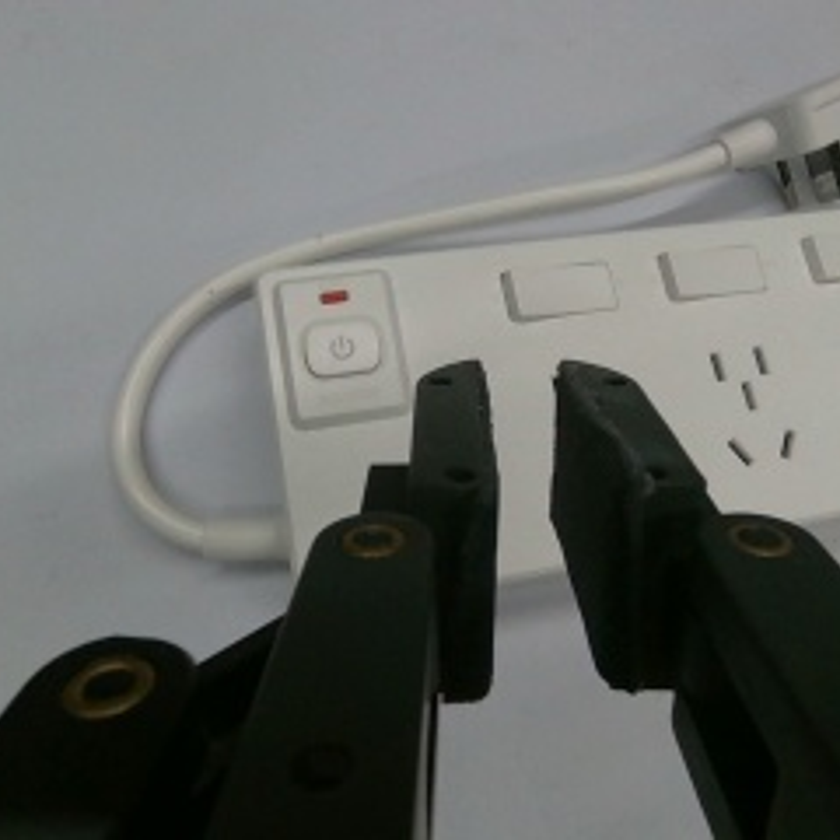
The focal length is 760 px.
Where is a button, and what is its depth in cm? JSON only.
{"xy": [565, 288], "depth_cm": 19.8}
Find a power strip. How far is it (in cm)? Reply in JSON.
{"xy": [817, 334], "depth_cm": 20.5}
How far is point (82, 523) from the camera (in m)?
0.190
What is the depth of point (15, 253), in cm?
20.6
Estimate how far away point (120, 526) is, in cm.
19.1
